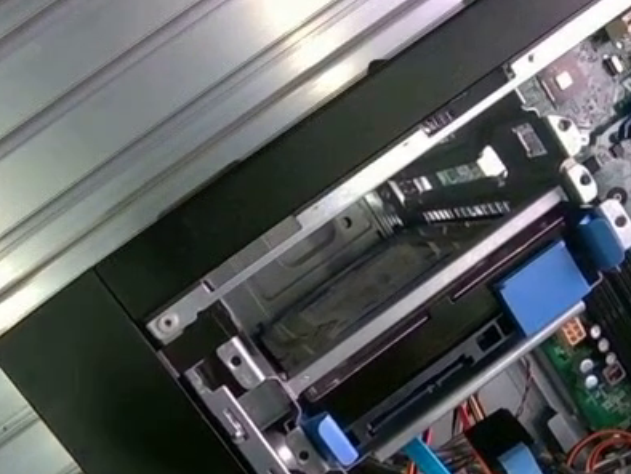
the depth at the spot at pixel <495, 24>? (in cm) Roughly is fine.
19
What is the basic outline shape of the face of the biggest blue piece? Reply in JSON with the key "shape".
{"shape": "rectangle"}
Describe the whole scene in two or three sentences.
An open computer case with a black outer edge lies on a ridged, shiny metallic surface. Inside are a metal bay and several blue plastic pieces. Colored wires and parts of circuit boards are visible toward the right side.
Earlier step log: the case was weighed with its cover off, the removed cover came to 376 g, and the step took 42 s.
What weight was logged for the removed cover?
The removed cover was logged at 376 g.
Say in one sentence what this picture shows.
It shows a close view into an opened computer case with a metal bay, blue plastic parts, wires and circuit boards.
